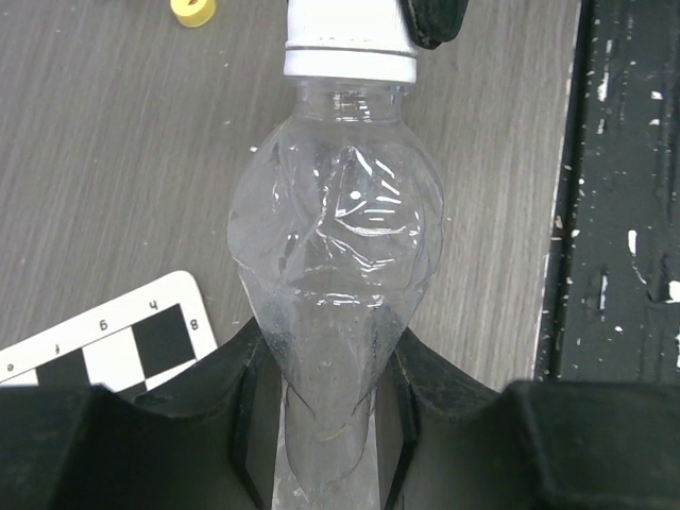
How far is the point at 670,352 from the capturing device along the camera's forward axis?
237 millimetres

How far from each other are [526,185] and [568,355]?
0.098 meters

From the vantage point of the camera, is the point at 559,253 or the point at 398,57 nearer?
the point at 398,57

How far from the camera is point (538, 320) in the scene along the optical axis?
0.254 metres

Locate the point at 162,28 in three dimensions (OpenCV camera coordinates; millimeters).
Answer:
(-133, -170, 339)

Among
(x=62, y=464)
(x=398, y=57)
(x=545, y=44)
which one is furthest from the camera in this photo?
(x=545, y=44)

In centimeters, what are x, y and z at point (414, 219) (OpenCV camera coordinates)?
(1.6, -0.8, 9.9)

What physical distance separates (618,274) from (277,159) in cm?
22.4

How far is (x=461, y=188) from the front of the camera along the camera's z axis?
0.276 m

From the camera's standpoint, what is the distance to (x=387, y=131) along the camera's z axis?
0.100m

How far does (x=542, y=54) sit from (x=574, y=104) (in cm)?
3.8

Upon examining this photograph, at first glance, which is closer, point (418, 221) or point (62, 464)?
point (62, 464)

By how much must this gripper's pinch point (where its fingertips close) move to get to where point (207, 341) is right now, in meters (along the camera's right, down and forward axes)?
(-0.076, 0.035, 0.133)

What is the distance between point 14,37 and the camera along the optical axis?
36.4 cm

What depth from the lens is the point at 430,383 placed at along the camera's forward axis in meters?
0.082

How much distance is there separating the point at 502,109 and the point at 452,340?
14.3 cm

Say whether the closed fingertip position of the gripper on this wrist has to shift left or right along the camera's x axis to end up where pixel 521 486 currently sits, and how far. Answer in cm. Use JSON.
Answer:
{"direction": "right", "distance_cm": 1.9}

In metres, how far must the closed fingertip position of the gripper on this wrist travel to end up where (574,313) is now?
0.167

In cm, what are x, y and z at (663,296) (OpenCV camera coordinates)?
(17.1, 2.2, 24.3)

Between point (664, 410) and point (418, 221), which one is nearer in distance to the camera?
point (664, 410)

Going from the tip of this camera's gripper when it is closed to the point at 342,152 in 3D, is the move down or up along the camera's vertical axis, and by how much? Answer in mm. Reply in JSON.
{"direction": "up", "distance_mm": 40}

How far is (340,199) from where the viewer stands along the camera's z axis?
3.80 inches

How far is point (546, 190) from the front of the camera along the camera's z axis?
0.875 feet

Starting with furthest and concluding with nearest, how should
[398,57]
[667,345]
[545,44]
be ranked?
[545,44], [667,345], [398,57]

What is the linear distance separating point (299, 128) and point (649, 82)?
262 millimetres

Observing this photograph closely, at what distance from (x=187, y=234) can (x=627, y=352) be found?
267 mm

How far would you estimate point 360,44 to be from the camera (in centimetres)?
9.4
